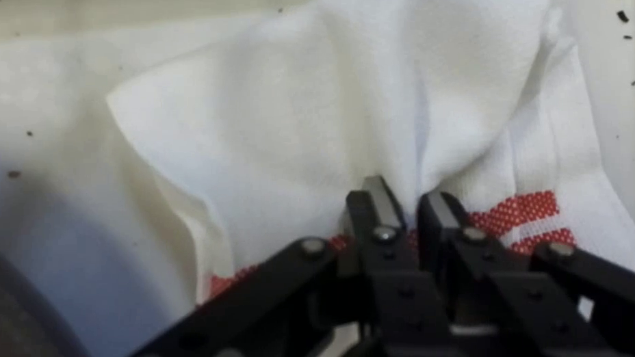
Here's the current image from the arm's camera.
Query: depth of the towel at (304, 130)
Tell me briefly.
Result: Along the camera's viewing axis, the towel at (304, 130) is 17 centimeters out.
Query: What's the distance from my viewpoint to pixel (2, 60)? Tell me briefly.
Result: The camera is separated from pixel (2, 60) by 17 centimeters.
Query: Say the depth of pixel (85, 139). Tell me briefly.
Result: The camera sees pixel (85, 139) at a depth of 18 centimeters.
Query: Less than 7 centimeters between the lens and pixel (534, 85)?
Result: No
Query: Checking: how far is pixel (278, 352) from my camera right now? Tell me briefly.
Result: Pixel (278, 352) lies at roughly 11 centimeters from the camera.
